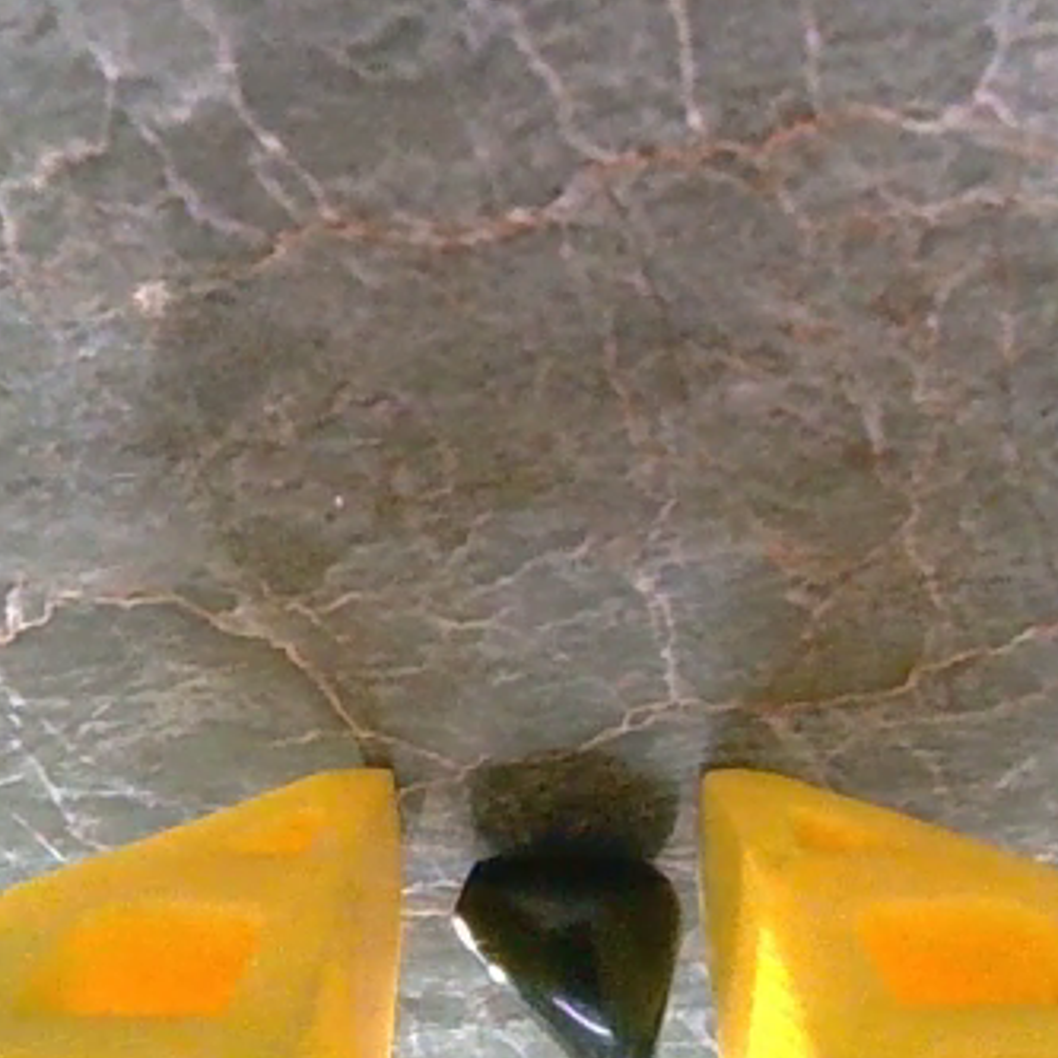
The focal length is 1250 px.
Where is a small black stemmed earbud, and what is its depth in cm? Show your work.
Pixel: (576, 942)
Endpoints: (512, 852), (663, 1020)
Apparent size = sqrt((663 - 512)^2 + (1020 - 852)^2) = 226 px
True size ≈ 1.6 cm
Depth = focal length * true size / apparent size = 1250 * 1.6 / 226 = 8.8 cm
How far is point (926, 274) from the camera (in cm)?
6.5
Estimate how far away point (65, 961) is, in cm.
6.8
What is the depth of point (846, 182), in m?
0.062
